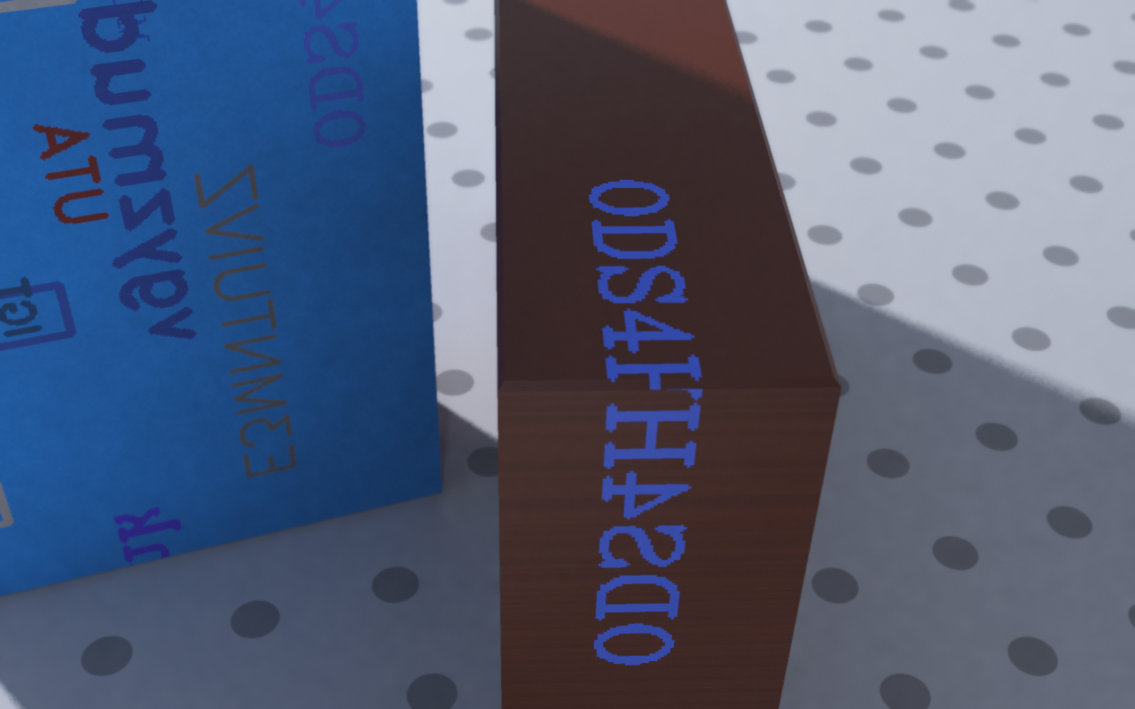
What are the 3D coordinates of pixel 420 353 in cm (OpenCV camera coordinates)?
(-2.5, 0.0, 24.2)

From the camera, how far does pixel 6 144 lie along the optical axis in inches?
7.59

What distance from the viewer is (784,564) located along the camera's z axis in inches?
6.43

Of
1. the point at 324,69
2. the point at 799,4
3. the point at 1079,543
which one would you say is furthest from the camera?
the point at 799,4

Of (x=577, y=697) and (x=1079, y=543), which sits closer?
(x=577, y=697)

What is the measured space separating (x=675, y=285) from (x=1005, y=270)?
0.628ft

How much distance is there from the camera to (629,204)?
17.0cm

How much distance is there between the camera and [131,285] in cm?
21.4

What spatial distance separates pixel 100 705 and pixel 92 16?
0.111 m

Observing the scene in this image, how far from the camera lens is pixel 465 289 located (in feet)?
1.036

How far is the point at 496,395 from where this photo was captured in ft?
0.944

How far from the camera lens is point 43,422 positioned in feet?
0.734

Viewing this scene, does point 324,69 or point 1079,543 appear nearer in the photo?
point 324,69

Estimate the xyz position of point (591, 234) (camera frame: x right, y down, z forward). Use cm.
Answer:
(0.3, -1.4, 16.5)

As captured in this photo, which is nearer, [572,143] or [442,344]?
[572,143]

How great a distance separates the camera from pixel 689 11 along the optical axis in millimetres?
211

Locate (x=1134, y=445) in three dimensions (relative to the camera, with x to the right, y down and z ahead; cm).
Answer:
(11.4, 1.8, 28.0)

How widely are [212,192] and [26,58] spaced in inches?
1.30

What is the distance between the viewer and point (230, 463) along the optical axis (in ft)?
0.795

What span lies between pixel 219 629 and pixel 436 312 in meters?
0.095

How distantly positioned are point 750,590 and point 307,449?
0.106 metres

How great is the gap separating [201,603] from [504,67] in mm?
111

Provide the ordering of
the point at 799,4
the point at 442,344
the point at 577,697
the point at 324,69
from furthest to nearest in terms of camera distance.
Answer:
the point at 799,4
the point at 442,344
the point at 324,69
the point at 577,697
